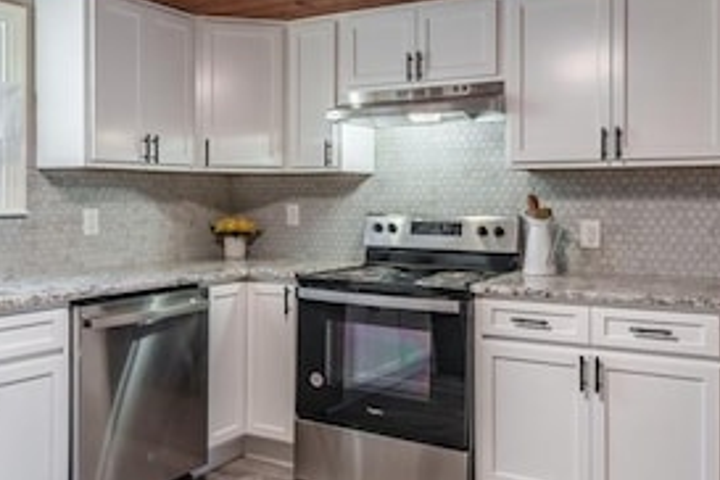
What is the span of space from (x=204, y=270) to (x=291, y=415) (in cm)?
77

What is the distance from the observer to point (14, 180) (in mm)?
3335

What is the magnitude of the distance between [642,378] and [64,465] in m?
2.07

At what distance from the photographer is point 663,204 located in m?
3.30

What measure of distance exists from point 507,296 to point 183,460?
1.51m

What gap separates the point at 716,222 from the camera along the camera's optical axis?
320cm

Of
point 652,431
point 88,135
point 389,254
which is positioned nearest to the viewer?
point 652,431

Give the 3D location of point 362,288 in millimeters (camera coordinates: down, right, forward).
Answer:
(195, 12, 3262)

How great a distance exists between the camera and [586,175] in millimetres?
3452

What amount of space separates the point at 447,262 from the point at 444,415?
0.81 metres

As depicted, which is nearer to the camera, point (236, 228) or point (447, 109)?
point (447, 109)

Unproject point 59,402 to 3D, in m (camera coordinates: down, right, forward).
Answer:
(0.57, -1.07, 2.85)

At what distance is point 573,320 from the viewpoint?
9.45ft

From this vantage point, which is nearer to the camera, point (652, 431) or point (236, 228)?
point (652, 431)

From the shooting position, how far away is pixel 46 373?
9.19 ft

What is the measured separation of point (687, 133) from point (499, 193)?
3.03ft

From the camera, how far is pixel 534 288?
2969 mm

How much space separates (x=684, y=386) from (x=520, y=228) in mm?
1078

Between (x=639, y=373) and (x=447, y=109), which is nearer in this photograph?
(x=639, y=373)

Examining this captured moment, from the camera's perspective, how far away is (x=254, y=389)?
12.1 ft

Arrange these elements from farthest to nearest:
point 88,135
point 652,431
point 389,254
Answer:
point 389,254
point 88,135
point 652,431

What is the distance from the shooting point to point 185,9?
3723 mm

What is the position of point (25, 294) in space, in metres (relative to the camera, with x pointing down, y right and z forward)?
(0.18, -1.16, 2.74)
